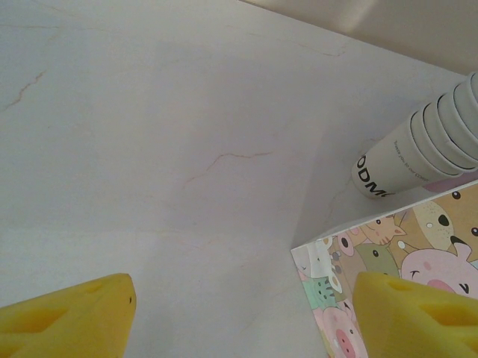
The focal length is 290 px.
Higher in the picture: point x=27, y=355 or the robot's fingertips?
In the picture, the robot's fingertips appear higher than point x=27, y=355.
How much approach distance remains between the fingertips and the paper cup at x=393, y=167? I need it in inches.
Around 9.8 in forward.
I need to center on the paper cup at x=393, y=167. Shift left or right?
That's right.
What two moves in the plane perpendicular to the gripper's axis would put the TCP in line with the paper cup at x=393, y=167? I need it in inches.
You'd move 7.0 in right and 2.6 in down.
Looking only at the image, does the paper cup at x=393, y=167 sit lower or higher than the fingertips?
In the image, the paper cup at x=393, y=167 appears higher than the fingertips.
